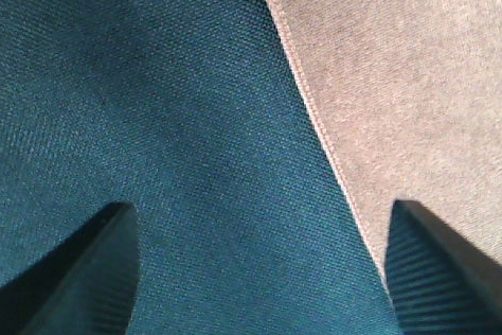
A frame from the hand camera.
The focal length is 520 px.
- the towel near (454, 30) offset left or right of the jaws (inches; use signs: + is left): -3
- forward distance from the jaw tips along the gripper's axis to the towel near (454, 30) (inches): 5
